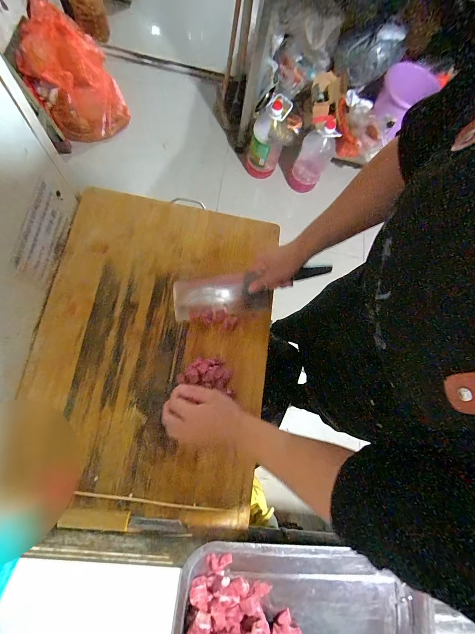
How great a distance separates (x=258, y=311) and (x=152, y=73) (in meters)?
1.673

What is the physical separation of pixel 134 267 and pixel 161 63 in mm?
1674

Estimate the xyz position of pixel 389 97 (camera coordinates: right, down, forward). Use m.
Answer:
(0.726, -1.046, 1.292)

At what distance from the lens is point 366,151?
132.2 centimetres

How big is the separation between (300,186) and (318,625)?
61.88 inches

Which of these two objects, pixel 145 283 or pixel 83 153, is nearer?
pixel 145 283

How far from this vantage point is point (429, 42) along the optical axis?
3.964 feet

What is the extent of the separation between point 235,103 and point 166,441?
1.545 m

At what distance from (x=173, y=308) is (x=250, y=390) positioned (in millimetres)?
198

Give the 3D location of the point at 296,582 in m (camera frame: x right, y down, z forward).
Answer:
(0.079, 0.357, 0.364)

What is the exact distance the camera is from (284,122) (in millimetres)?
1295

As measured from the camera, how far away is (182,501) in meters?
0.422

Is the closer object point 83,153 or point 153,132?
point 83,153

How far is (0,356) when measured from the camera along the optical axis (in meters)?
0.386

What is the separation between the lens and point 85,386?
17.42 inches

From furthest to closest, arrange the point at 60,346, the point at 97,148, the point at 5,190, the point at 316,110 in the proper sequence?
1. the point at 97,148
2. the point at 316,110
3. the point at 60,346
4. the point at 5,190

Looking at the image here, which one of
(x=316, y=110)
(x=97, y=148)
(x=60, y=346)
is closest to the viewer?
(x=60, y=346)

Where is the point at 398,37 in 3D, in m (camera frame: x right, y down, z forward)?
(0.672, -1.162, 1.127)

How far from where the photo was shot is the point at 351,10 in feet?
3.729

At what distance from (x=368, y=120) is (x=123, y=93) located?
1.213 metres

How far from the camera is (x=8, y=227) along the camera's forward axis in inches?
14.69

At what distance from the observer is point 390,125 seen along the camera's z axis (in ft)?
4.230

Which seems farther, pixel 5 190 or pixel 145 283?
pixel 145 283
